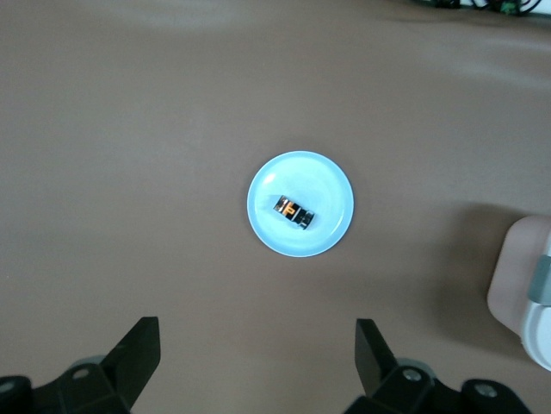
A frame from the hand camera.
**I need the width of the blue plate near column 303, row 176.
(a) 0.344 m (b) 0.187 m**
b

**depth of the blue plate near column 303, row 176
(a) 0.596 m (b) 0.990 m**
a

